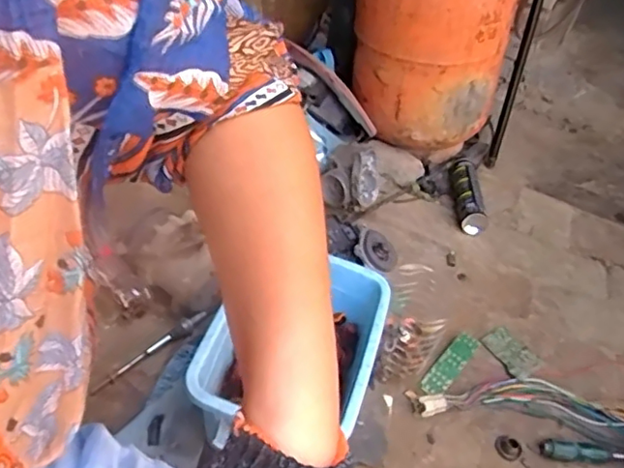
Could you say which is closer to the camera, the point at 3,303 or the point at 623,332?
the point at 3,303

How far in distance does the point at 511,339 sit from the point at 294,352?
30.67 inches

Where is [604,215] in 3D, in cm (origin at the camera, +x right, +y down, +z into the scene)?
(62.7, -4.0, 121.6)

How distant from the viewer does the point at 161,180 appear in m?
0.349

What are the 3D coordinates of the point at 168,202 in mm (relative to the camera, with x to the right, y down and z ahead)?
(-256, -56, 1049)

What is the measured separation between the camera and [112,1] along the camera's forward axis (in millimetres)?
247

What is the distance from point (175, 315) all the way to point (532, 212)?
0.764 meters

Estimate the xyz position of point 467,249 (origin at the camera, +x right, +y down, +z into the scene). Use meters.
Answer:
(0.301, 0.031, 1.104)

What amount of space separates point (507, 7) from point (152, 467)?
969 millimetres

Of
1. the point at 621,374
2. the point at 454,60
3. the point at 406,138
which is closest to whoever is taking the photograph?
the point at 621,374

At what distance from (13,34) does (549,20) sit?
1.498 metres

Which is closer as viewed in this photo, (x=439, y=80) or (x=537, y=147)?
(x=439, y=80)

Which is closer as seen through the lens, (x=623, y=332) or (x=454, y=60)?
(x=623, y=332)

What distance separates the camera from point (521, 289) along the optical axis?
1036 mm

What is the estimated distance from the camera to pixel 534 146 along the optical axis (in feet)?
4.498

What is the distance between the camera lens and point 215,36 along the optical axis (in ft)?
0.987

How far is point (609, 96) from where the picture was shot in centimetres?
142.4

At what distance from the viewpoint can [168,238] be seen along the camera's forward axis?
86.9 cm

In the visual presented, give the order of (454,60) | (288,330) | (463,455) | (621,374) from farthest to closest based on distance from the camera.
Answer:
(454,60), (621,374), (463,455), (288,330)

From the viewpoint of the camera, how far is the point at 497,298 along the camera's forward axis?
1.004m

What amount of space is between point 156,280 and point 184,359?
0.131 m

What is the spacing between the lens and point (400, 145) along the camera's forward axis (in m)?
1.258

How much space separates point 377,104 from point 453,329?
515mm
